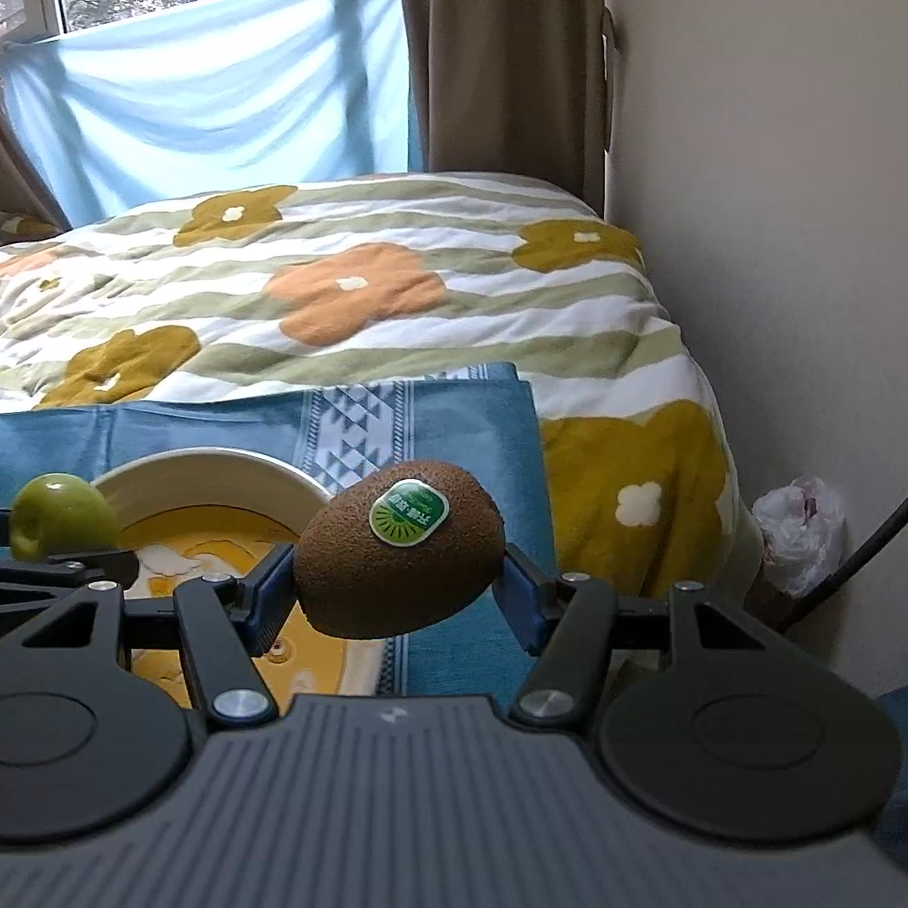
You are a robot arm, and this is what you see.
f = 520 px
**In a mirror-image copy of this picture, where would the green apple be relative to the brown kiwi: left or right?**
right

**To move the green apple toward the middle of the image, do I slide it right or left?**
right

